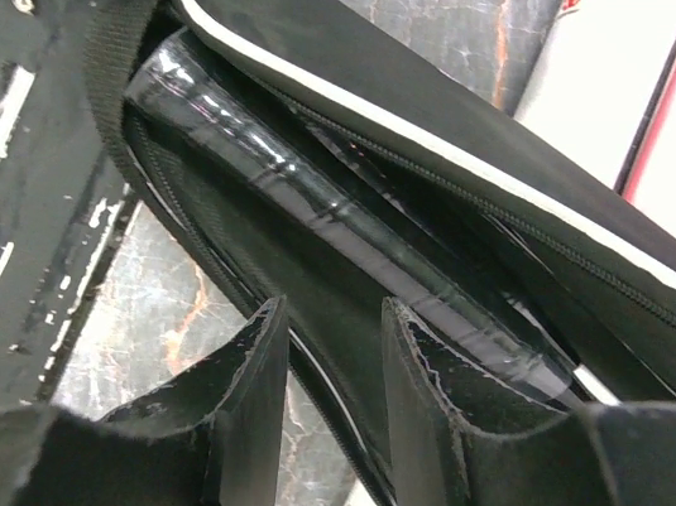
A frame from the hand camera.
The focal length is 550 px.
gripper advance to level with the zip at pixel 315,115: 5 cm.
